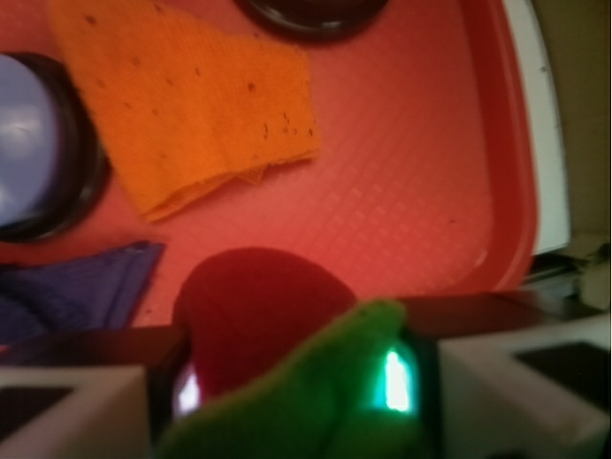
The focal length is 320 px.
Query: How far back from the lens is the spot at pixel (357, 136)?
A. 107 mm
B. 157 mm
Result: B.
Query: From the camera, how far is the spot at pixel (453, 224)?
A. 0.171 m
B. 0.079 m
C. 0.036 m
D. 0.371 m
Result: A.
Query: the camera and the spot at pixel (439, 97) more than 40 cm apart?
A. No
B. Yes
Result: A.
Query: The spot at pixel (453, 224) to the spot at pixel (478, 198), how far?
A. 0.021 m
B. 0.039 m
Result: A.
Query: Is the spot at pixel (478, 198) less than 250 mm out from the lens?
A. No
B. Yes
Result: B.
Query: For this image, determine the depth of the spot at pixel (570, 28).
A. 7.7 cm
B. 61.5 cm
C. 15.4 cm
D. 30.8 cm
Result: C.
